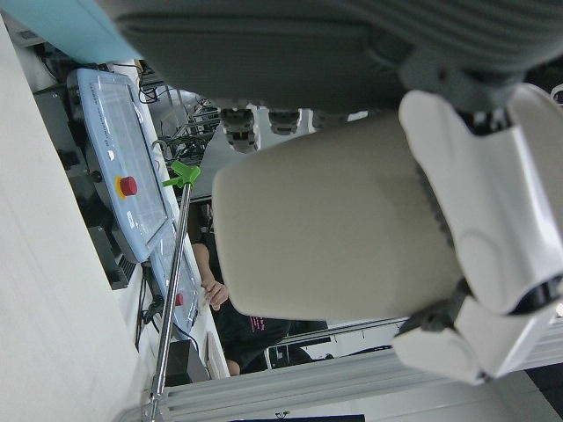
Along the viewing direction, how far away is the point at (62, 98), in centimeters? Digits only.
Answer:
54.7
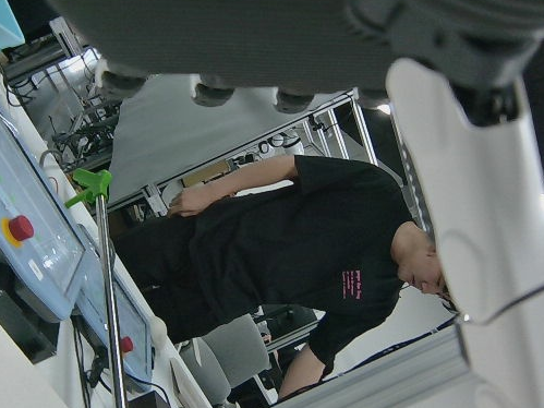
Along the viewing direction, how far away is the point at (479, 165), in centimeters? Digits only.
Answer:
10.1
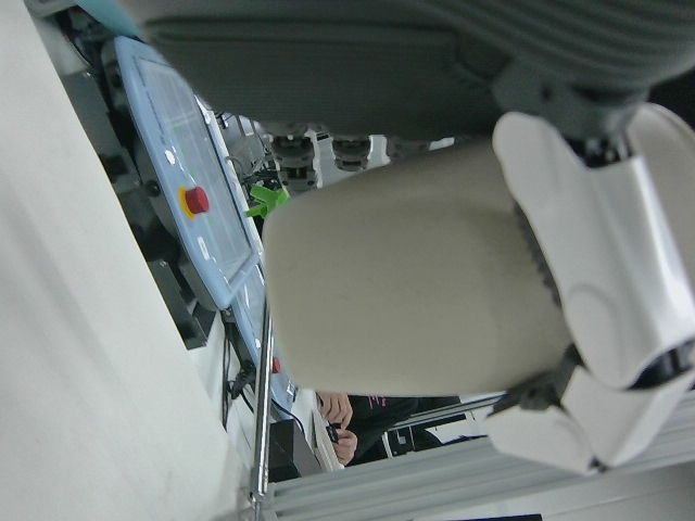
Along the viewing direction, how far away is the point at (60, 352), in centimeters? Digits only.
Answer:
30.0
